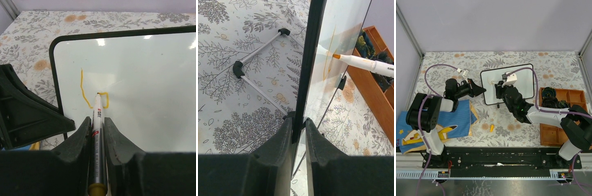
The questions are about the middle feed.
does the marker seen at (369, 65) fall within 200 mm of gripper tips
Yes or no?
yes

